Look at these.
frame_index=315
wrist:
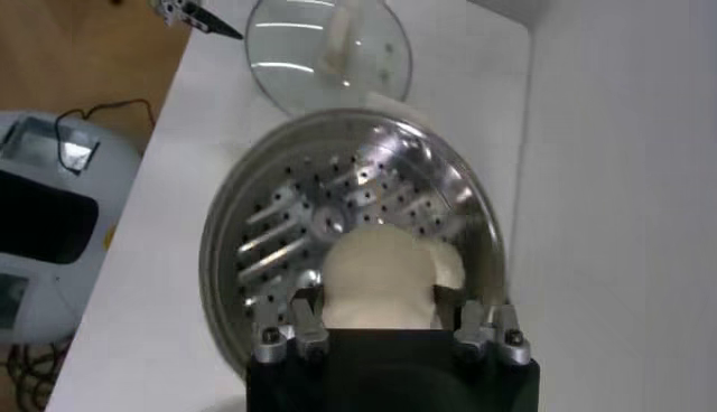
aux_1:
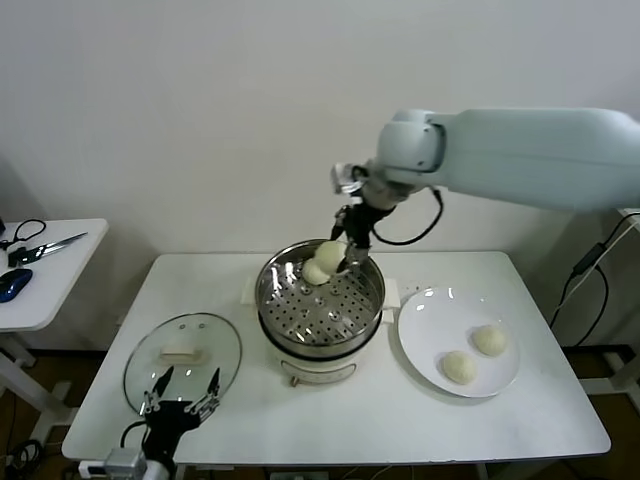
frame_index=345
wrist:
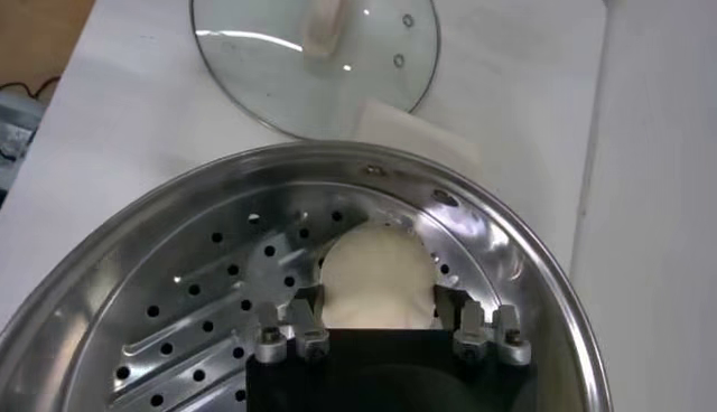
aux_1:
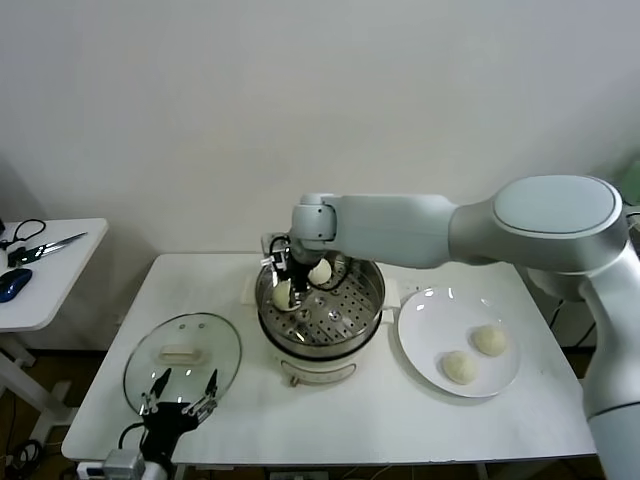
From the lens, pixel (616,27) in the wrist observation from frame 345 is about 52.1 cm away.
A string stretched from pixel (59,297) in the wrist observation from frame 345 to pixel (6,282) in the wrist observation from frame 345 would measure 17.5 cm.
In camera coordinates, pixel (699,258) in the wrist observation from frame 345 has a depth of 50.9 cm.
